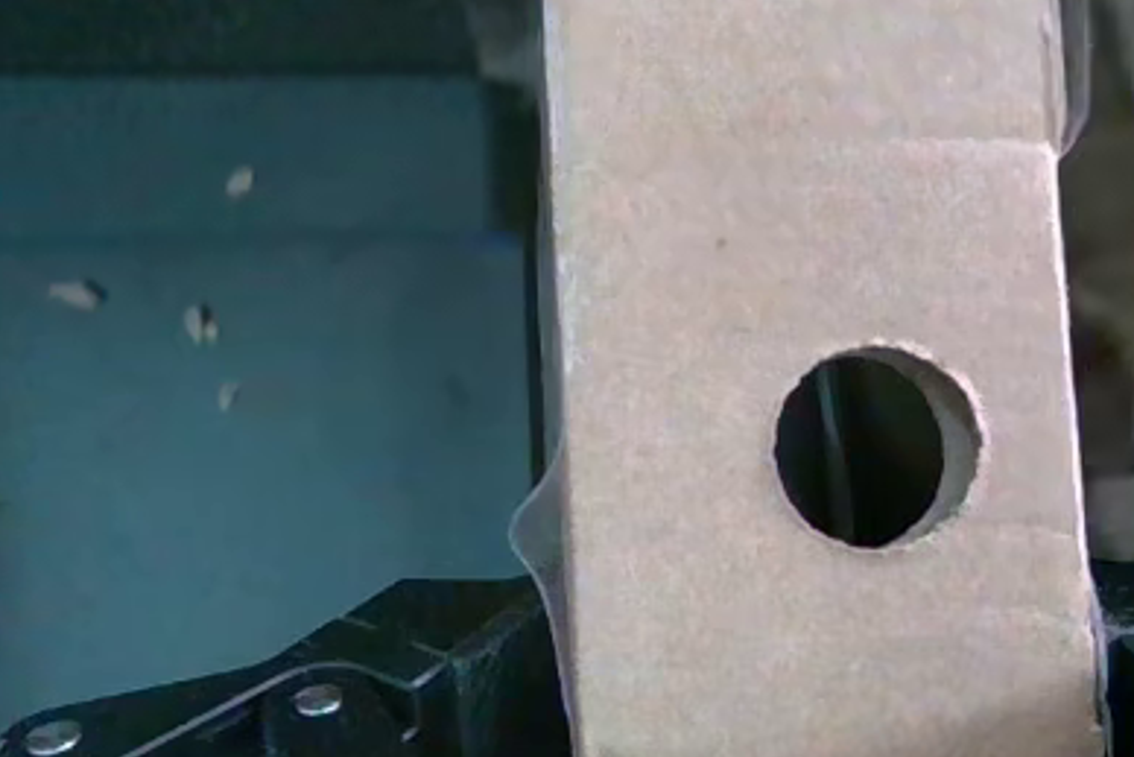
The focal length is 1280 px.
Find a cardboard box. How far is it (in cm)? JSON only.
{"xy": [831, 697], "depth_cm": 11.9}
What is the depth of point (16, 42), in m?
0.287
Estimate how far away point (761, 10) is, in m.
0.120
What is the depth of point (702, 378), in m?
0.118
